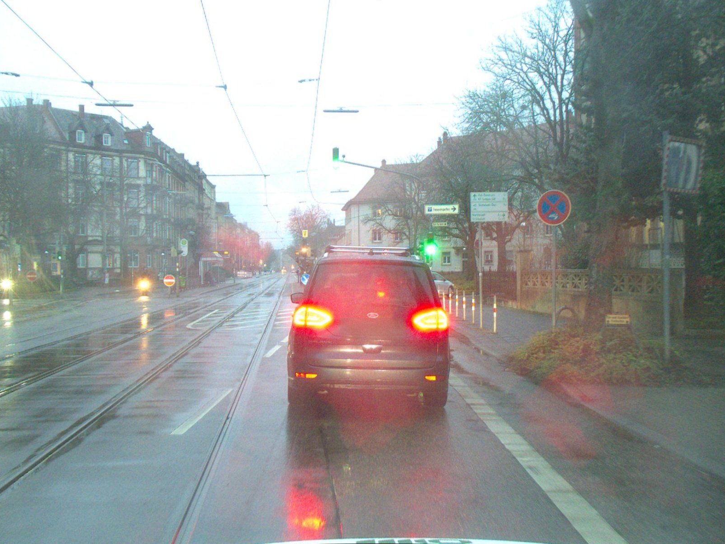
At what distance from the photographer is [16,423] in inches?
299

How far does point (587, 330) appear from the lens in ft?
39.1

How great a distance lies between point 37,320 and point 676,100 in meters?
42.4

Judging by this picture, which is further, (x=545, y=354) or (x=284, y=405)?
(x=545, y=354)

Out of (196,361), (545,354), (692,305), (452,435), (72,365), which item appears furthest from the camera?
(196,361)

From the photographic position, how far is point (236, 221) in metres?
43.3

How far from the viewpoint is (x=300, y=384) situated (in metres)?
7.58

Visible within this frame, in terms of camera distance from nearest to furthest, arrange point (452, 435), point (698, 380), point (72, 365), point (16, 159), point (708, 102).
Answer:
point (452, 435), point (698, 380), point (72, 365), point (708, 102), point (16, 159)

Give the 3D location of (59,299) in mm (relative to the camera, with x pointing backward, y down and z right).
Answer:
(-47224, 1671, -19382)

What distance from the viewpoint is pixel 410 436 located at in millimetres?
7561

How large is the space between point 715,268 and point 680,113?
4.97m

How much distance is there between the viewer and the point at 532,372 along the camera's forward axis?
11898 millimetres

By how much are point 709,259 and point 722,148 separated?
12.1 ft

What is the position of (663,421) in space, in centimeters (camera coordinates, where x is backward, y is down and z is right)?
(-806, 158, 333)

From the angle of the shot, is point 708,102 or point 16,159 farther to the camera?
point 16,159

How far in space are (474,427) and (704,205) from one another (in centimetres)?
822

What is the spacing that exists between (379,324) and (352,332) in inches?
12.5

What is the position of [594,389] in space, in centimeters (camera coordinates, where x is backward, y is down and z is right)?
(-987, 152, 314)

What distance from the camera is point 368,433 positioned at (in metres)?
7.33

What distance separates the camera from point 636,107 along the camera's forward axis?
15.7 metres

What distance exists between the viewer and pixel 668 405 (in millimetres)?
8738

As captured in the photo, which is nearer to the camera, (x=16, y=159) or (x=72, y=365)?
(x=72, y=365)

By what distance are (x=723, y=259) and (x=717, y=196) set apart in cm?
106
